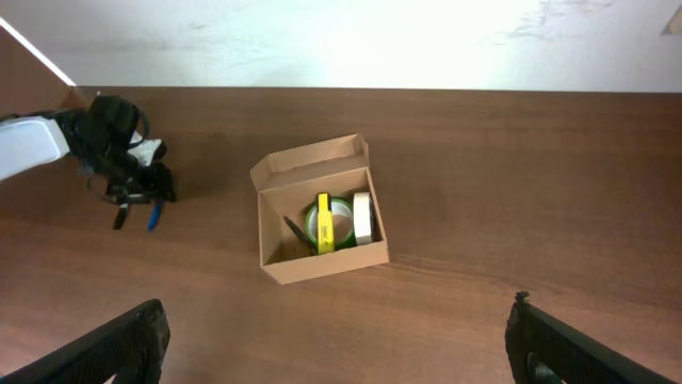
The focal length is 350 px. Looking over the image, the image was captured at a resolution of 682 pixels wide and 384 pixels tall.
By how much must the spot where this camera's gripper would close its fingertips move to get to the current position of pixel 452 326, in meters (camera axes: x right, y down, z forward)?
(0.174, 0.172, 0.428)

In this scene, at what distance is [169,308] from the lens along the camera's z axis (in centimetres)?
61.7

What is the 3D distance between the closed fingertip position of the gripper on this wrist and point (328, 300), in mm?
503

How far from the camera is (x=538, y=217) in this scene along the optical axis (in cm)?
58.5

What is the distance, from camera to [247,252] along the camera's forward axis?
0.646m

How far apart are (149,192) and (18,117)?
22.2cm

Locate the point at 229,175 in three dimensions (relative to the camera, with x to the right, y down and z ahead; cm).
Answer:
(-23.3, -3.3, 74.6)

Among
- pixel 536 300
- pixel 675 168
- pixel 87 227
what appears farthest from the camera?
pixel 87 227

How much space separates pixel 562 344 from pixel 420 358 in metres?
0.493

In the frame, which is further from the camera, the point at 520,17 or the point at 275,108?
the point at 275,108

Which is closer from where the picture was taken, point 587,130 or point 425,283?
point 425,283

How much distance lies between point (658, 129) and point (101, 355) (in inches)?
33.88

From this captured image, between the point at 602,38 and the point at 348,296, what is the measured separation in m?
0.628

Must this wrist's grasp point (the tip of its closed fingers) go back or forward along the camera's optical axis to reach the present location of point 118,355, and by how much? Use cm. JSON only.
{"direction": "back", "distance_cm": 2.0}

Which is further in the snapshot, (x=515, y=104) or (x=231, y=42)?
(x=231, y=42)

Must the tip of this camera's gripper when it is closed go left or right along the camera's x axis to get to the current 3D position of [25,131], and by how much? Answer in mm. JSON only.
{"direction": "left", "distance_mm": 387}

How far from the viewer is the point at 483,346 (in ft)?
1.650

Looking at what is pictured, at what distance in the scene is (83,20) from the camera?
790 millimetres

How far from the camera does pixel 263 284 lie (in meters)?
0.609

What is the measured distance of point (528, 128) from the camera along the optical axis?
679 millimetres

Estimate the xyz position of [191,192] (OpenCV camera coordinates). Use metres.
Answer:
(-0.314, 0.004, 0.740)

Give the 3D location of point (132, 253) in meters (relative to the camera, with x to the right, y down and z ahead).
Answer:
(-0.412, 0.125, 0.689)

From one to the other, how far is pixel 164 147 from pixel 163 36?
288 mm

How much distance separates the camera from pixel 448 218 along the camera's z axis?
61.2 cm

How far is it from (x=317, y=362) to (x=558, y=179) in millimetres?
520

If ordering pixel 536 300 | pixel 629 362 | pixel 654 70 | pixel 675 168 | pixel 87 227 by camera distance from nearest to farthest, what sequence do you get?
pixel 629 362 < pixel 536 300 < pixel 675 168 < pixel 654 70 < pixel 87 227

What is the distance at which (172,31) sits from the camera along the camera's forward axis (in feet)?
2.528
